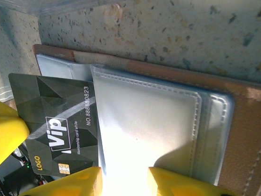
The gripper should point straight at the black VIP card at <61, 129>. How far must it move in each in-plane direction, in cm? A rough figure will do. Leave out the unit. Use signs: + is right and up.
(-4, 1)

Project the fingertip-to-black VIP card at <61, 129> vector onto the approach axis: how long is it, in cm? A rough figure will do. Leave out the unit.
3

